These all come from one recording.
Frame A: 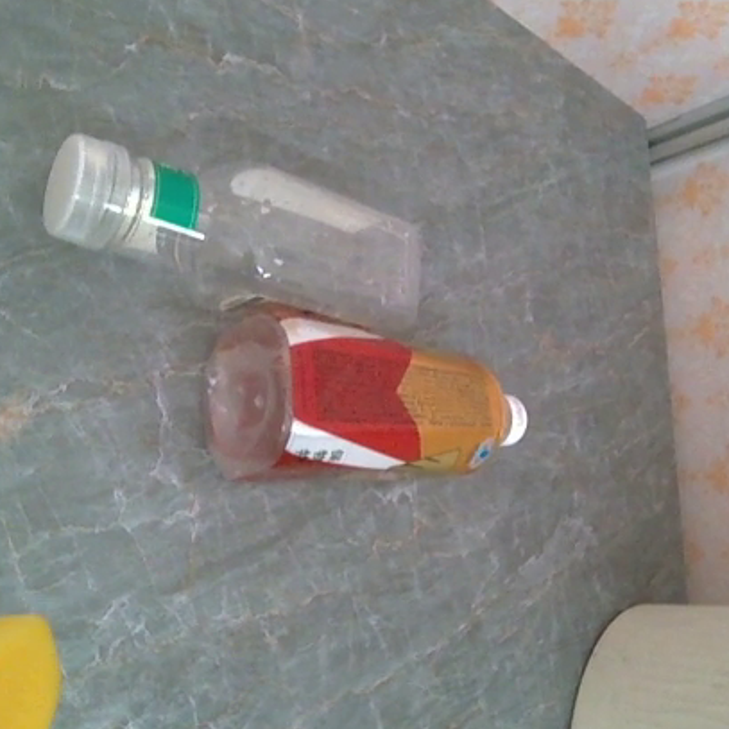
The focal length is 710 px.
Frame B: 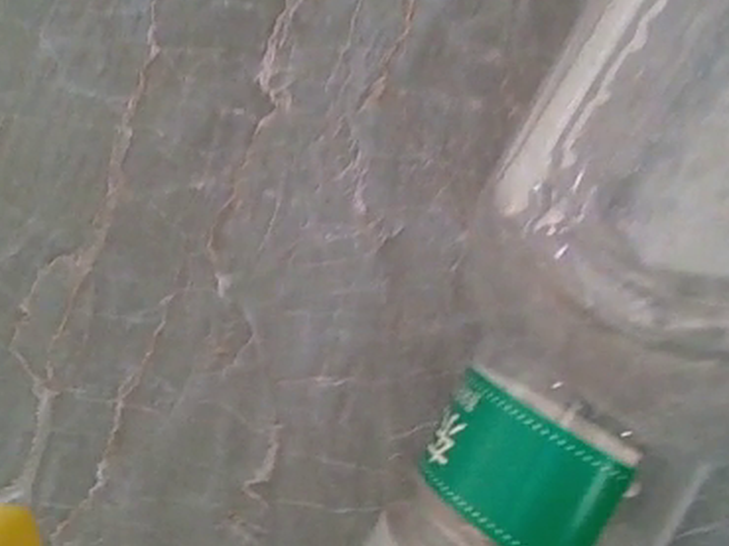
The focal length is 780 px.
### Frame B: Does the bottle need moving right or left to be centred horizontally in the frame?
left

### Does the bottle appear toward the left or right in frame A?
left

